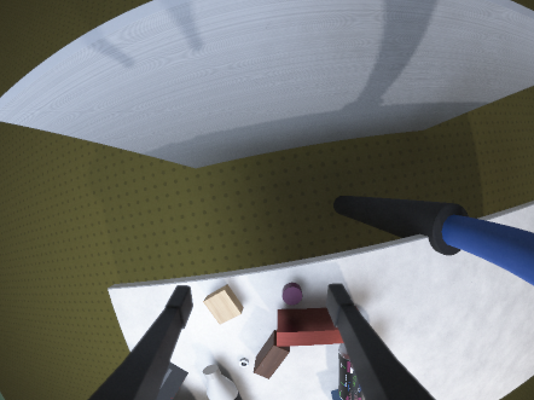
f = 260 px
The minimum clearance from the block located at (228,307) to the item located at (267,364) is 2.6 in.
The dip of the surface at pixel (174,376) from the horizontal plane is 50 degrees.
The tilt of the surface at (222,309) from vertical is 90 degrees.
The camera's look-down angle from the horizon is 87 degrees.
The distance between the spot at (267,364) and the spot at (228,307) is 4.5 in.
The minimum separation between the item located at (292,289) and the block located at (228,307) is 2.7 in.
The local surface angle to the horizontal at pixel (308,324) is 90 degrees.
